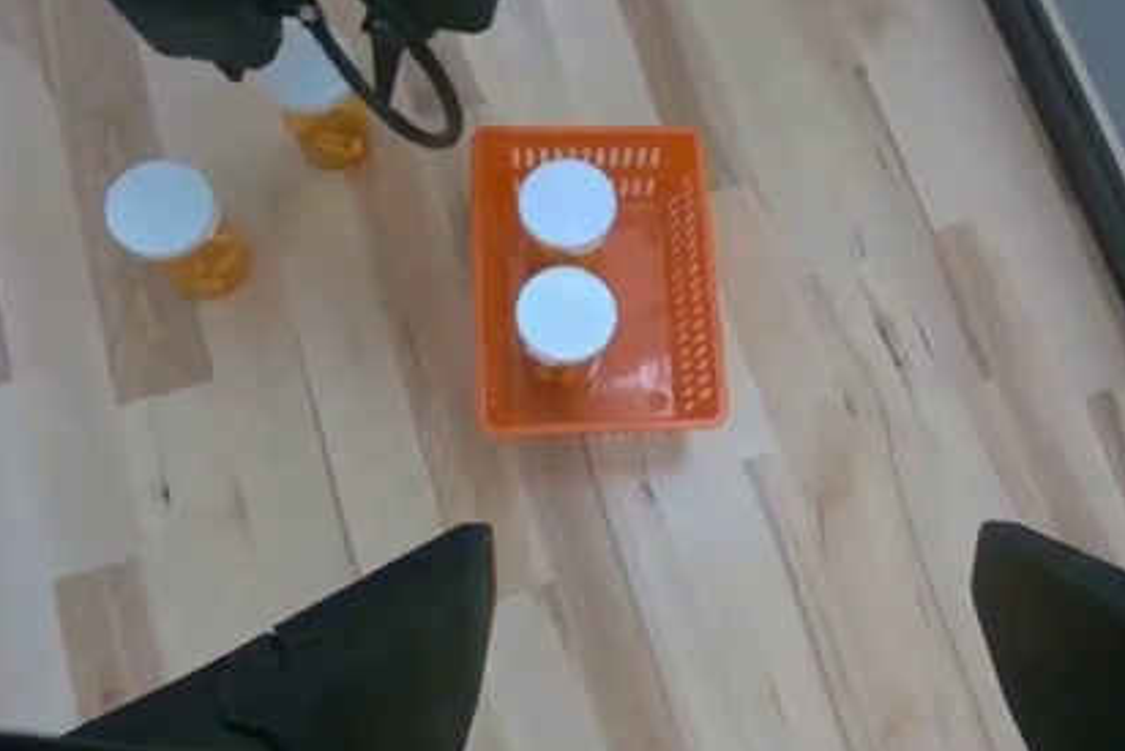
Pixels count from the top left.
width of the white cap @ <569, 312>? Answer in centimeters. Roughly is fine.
roughly 4 cm
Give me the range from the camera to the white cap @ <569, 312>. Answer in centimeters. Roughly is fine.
roughly 40 cm
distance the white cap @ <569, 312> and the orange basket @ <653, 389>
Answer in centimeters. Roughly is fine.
roughly 8 cm
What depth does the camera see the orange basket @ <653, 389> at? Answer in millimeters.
roughly 462 mm
